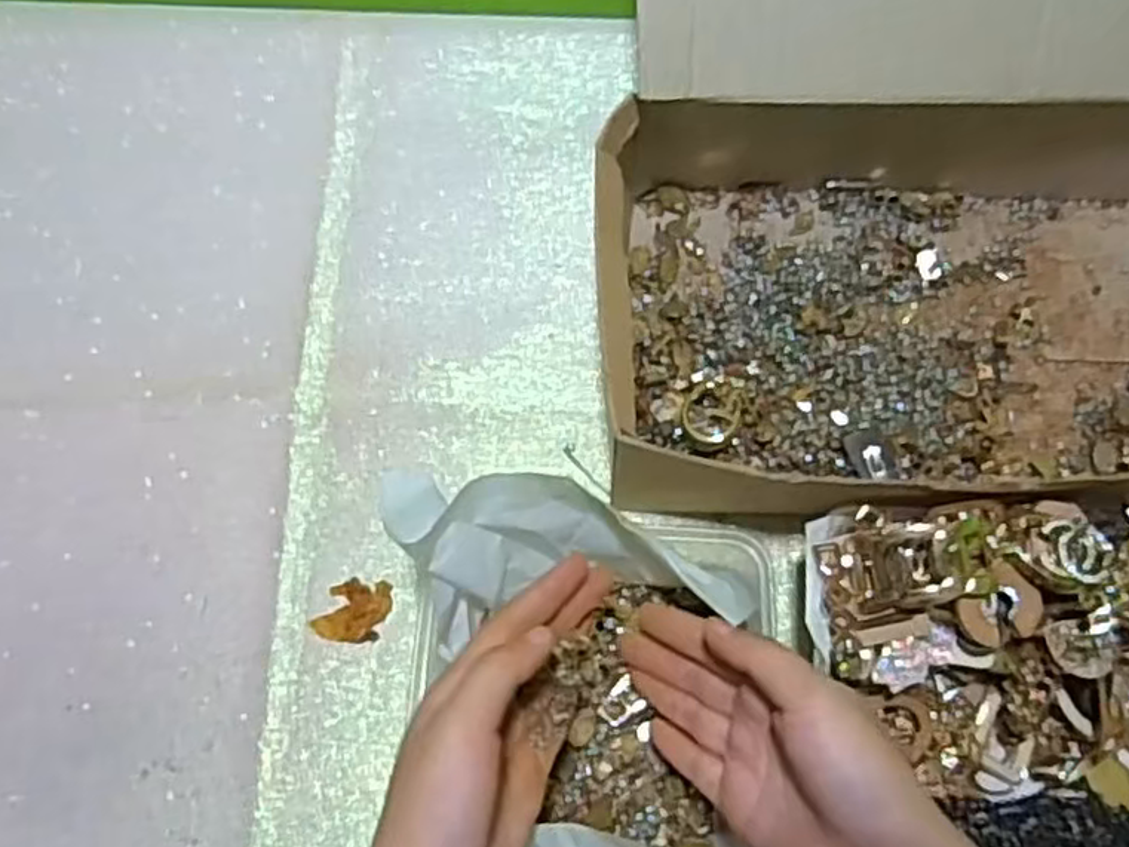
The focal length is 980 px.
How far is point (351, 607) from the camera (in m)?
0.516
